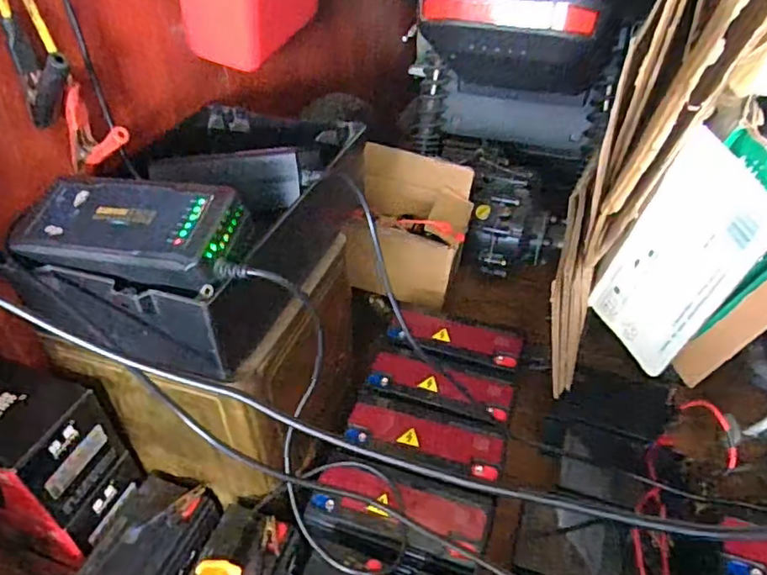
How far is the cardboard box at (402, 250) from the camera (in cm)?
85.1
